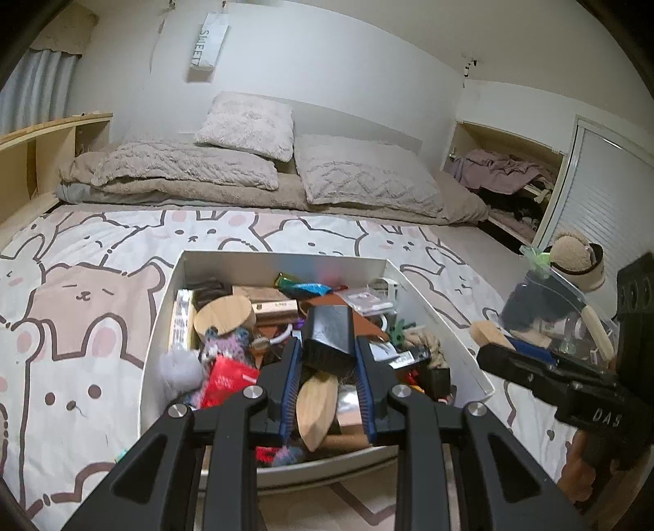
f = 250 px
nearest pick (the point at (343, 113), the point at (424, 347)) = The point at (424, 347).
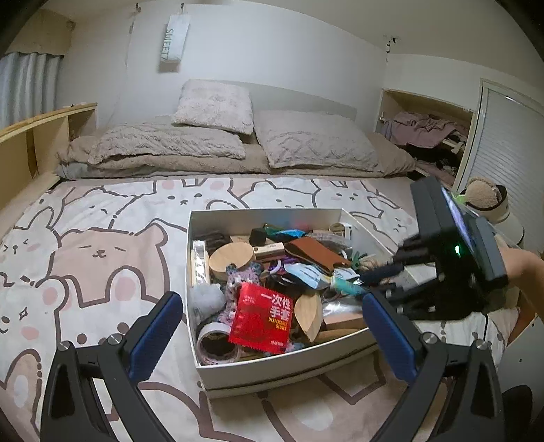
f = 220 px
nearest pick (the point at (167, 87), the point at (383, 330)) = The point at (383, 330).
